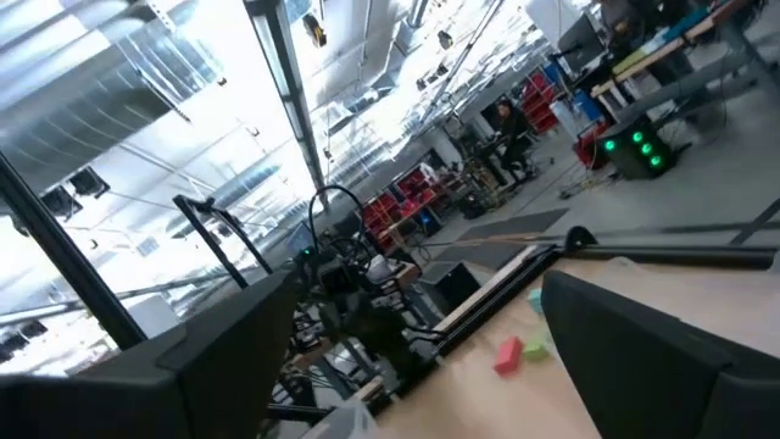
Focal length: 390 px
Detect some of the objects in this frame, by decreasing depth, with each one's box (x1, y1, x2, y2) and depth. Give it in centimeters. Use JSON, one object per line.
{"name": "black computer tower", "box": [416, 207, 442, 237], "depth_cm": 556.7}
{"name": "red storage bin", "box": [574, 121, 609, 170], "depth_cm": 447.0}
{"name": "black floor mat", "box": [433, 243, 525, 271], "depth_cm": 422.2}
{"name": "black floor mat", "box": [458, 209, 568, 240], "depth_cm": 417.7}
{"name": "computer monitor", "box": [558, 15, 604, 74], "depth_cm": 385.1}
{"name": "black computer tower", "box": [420, 262, 480, 316], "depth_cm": 258.7}
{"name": "silver air duct", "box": [0, 7, 221, 194], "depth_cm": 217.3}
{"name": "red block", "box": [494, 337, 523, 376], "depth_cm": 53.7}
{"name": "green block", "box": [522, 343, 548, 361], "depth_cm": 51.6}

